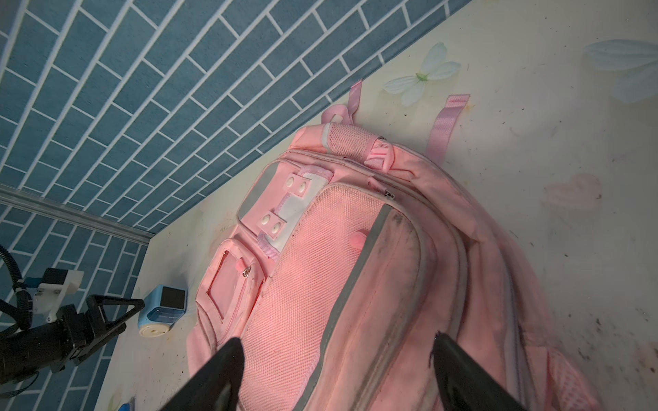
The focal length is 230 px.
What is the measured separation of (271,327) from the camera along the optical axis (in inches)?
9.29

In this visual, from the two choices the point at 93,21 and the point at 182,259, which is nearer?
the point at 93,21

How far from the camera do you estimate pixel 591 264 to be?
18.2 centimetres

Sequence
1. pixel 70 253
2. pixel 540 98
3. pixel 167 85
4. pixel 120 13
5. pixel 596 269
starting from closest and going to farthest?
pixel 596 269
pixel 540 98
pixel 120 13
pixel 167 85
pixel 70 253

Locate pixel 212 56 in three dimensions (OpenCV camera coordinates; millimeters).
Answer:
(-214, -261, 413)

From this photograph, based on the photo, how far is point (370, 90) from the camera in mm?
429

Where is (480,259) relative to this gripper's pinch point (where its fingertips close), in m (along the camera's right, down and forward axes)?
(0.113, -0.018, 0.081)

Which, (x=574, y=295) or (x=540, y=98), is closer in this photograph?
(x=574, y=295)

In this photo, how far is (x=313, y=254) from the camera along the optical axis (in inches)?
9.33

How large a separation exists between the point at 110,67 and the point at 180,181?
275 mm

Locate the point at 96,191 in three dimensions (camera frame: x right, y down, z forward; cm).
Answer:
(-64.0, -5.4, 62.6)

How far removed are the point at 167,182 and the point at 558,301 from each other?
786 millimetres

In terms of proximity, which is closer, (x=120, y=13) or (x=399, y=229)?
(x=399, y=229)

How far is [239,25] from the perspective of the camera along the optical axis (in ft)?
1.252

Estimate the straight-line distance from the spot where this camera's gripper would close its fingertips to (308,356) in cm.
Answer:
12.9

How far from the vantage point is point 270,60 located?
1.407 feet

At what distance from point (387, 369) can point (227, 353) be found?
0.127 m

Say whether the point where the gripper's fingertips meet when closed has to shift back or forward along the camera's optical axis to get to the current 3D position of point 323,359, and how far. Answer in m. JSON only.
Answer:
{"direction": "forward", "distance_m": 0.087}

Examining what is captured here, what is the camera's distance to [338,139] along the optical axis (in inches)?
12.28

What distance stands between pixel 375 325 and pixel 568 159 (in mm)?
234

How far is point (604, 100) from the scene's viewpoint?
22.1 cm

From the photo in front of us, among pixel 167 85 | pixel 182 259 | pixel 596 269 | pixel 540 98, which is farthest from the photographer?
pixel 182 259

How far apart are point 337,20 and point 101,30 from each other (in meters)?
0.375

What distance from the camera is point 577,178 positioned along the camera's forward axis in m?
0.209

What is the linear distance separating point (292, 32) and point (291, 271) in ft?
1.251

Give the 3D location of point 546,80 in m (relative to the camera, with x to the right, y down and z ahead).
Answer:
(0.240, -0.139, 0.259)

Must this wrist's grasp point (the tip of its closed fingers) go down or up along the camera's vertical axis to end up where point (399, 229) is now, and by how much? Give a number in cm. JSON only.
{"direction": "up", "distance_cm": 3.8}
